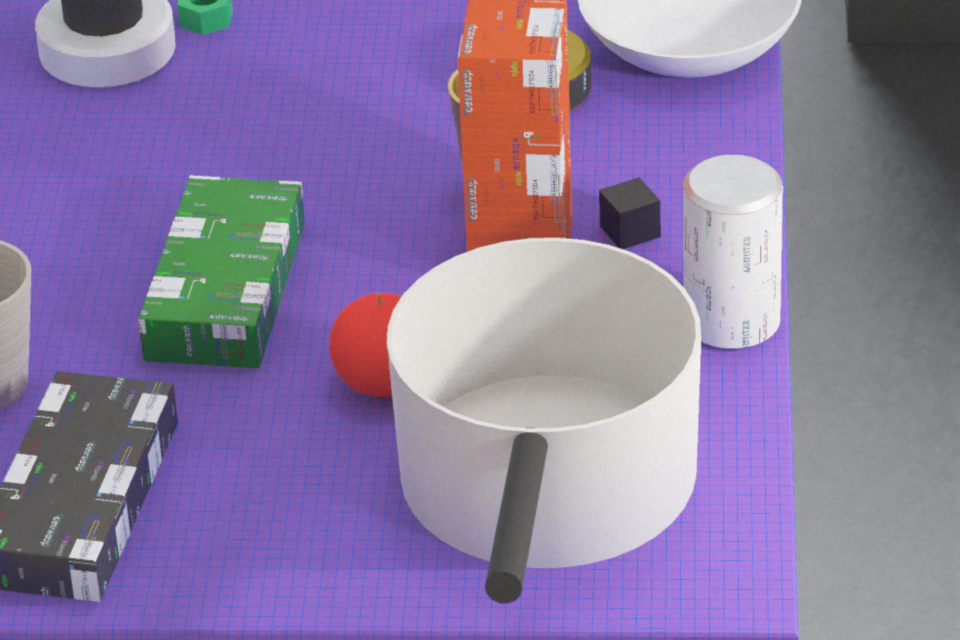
What is the distance between the box at (515, 121) and the spot at pixel (572, 354), measured point to point (m)? 0.16
What is the distance between the pot at (541, 370) and the nut at (204, 15), measured point to point (m)? 0.51
What is the distance between the spot at pixel (760, 611) and the spot at pixel (12, 249), measured point to point (m)? 0.57
What is the distance between the spot at pixel (61, 386) and the spot at pixel (492, 9), measured point to point (m)? 0.39
What is the distance between the spot at pixel (901, 627) and the spot at pixel (588, 354), measured point to point (m)? 1.13
